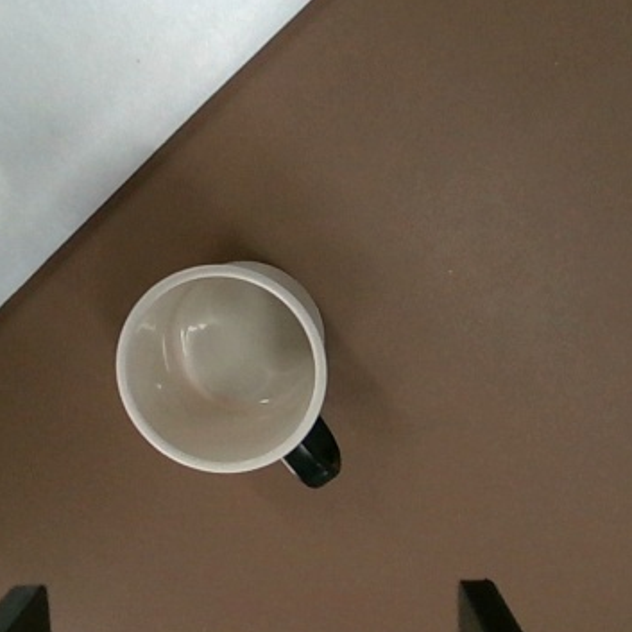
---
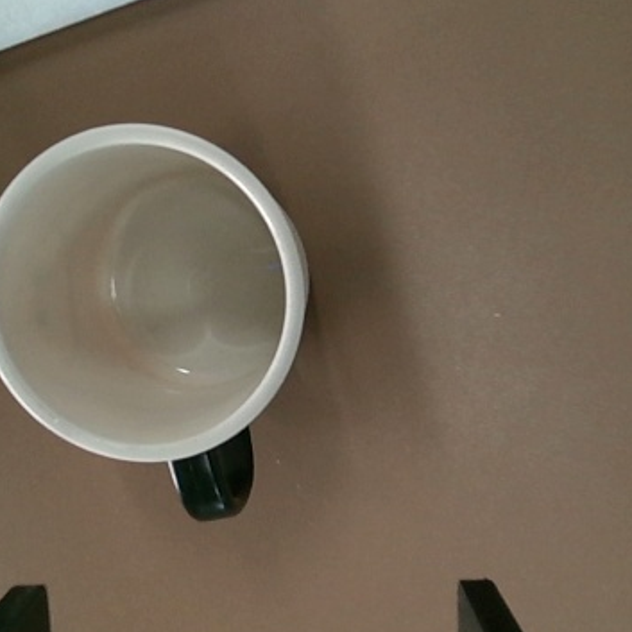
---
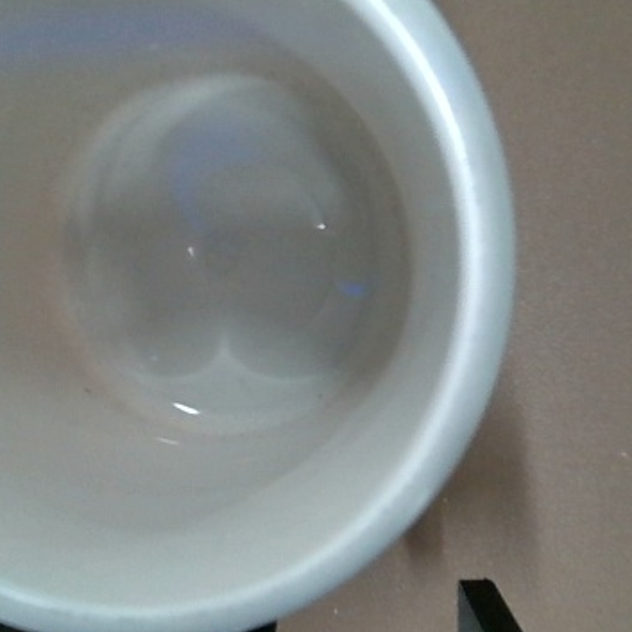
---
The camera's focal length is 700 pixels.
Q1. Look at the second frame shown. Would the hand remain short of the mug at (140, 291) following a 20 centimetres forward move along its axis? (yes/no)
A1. No

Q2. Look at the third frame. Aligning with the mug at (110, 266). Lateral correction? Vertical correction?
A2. 3.6 centimetres to the left, then 7.7 centimetres up

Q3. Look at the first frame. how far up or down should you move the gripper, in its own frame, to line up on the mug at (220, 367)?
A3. 1.6 centimetres up

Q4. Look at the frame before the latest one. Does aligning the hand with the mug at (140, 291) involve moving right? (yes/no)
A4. No

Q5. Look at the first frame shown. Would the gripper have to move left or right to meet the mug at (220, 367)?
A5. Left

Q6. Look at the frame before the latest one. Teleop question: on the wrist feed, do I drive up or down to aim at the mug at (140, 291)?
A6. Up

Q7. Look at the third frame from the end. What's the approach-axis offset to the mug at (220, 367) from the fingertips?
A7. About 23.9 centimetres

